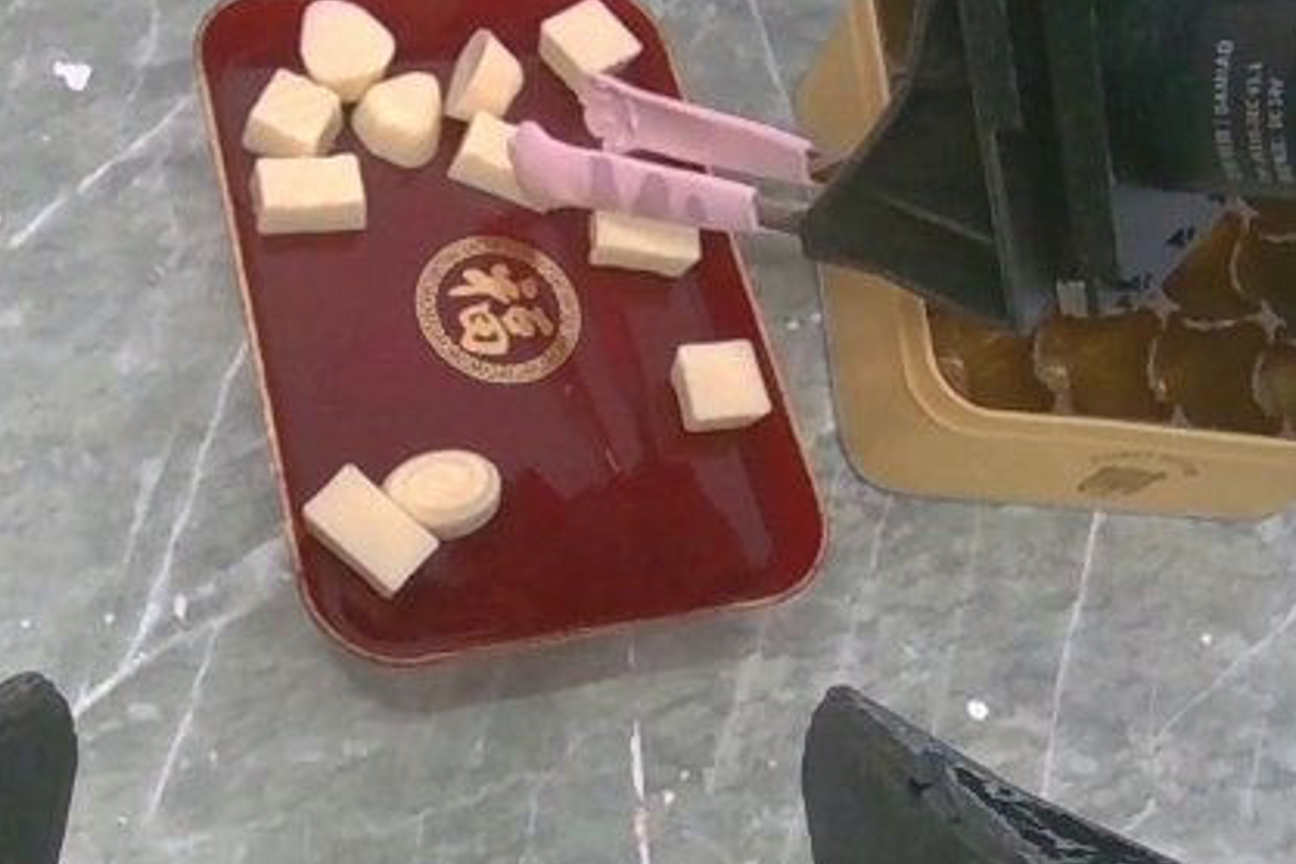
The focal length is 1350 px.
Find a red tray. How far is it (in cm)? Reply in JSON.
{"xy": [660, 523], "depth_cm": 43.0}
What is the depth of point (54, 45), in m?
0.45
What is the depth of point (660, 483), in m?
0.44
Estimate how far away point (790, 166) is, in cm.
38.3
